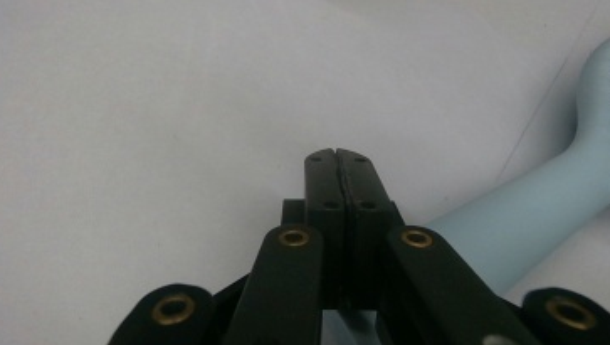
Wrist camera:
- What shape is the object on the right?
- It is long and smooth, with a curve and a rounded bulge near its upper end.
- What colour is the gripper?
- Black
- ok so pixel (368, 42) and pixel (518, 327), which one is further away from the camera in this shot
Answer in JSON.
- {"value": "pixel (368, 42)"}
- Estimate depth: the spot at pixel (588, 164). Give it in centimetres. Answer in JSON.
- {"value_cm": 11.7}
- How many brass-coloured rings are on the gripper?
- Four
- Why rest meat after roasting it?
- Resting lets the juices settle so the meat stays moist when it is cut.
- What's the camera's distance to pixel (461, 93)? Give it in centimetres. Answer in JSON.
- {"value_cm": 14.9}
